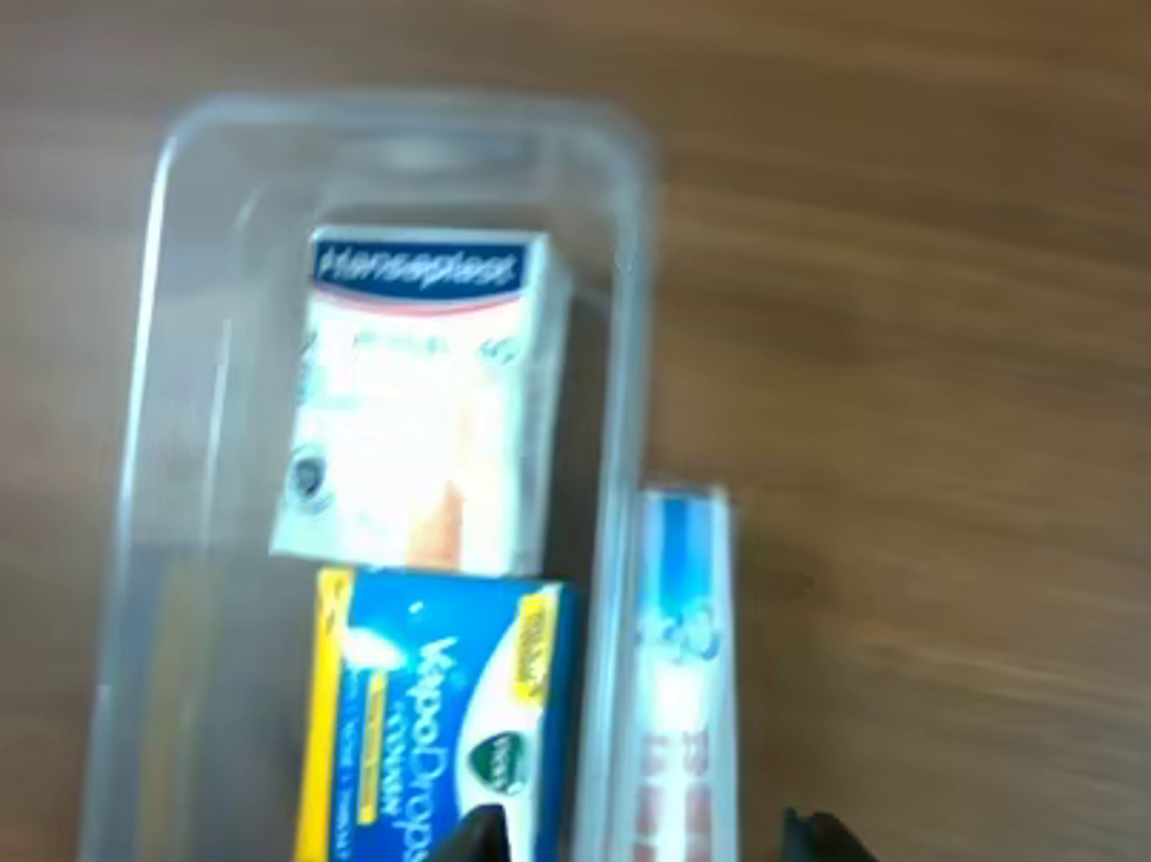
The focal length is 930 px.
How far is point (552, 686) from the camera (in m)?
0.294
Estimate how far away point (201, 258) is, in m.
0.297
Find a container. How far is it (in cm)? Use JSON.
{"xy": [284, 166], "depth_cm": 28.0}
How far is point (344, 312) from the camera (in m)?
0.285
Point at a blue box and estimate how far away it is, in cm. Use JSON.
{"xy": [441, 652], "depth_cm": 28.9}
